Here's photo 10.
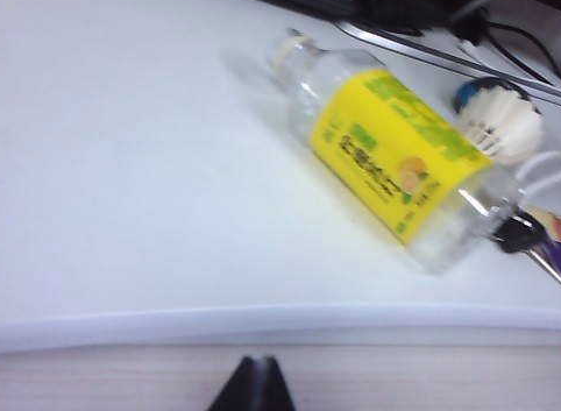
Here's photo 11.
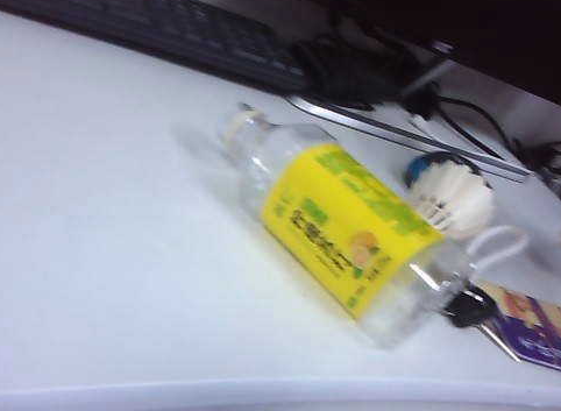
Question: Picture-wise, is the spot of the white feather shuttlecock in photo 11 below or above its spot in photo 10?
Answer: Below.

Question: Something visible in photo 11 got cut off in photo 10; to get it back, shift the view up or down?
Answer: Up.

